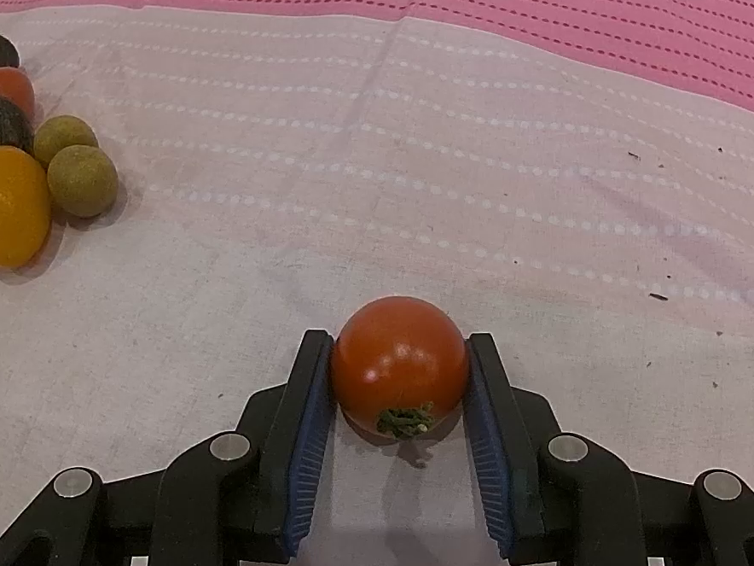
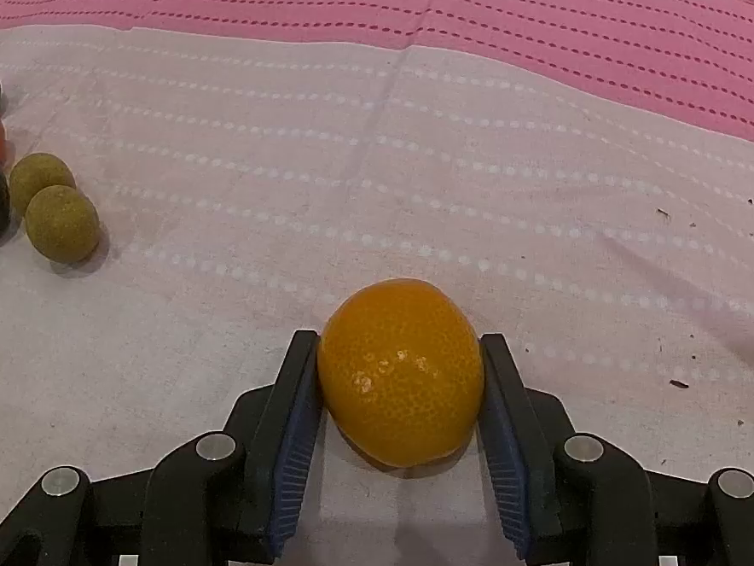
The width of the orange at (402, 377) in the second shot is 3.4 centimeters.
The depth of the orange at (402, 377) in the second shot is 9.9 centimeters.
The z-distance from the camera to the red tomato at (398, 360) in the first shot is 10.2 centimeters.
